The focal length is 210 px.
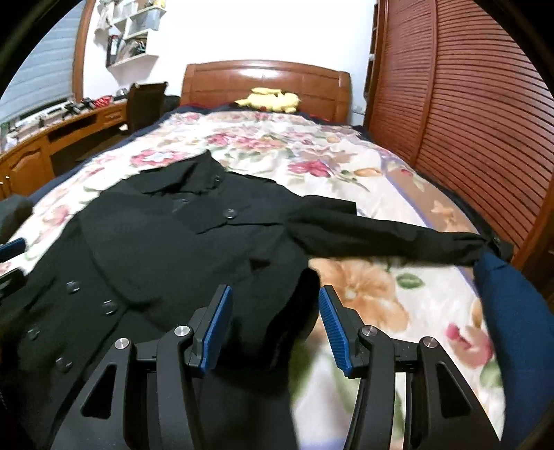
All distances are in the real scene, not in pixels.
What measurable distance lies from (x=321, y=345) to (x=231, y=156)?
1.967ft

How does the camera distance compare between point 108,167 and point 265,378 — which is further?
point 108,167

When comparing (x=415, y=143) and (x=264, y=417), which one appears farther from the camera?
(x=415, y=143)

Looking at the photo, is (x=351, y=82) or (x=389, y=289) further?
(x=351, y=82)

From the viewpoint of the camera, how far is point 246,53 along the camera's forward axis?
1372mm

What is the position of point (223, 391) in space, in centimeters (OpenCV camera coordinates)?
(-4.0, 12.4, 13.7)

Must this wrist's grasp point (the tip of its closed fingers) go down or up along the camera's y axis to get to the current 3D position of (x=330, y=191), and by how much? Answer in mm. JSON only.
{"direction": "up", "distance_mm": 130}

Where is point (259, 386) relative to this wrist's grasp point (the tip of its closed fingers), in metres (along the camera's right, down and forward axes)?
(-0.013, 0.084, 0.015)

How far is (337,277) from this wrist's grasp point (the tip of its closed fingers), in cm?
15.9

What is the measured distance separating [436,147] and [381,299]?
65.3 cm

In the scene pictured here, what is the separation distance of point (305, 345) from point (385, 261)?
188 millimetres

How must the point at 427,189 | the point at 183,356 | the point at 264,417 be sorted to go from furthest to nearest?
the point at 427,189 > the point at 264,417 > the point at 183,356

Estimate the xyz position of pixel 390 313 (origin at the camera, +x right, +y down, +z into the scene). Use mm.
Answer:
(136, 94, 222)

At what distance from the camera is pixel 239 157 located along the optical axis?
0.637 meters

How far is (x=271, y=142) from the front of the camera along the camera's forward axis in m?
0.806

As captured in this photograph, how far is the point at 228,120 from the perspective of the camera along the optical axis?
4.149 feet

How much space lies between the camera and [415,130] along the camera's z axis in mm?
669

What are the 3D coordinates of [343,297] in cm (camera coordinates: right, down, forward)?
(8.1, 7.4, 24.2)

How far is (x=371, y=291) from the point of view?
0.823 ft

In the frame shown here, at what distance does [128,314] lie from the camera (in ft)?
0.585

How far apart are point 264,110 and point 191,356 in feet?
5.517

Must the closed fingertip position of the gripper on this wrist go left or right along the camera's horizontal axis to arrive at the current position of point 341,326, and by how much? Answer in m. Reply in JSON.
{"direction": "right", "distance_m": 0.025}

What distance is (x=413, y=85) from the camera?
2.020 feet

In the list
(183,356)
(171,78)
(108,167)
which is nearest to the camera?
(183,356)

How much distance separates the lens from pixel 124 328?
0.166 m

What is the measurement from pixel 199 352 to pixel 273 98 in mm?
1747

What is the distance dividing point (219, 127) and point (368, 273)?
109.3 cm
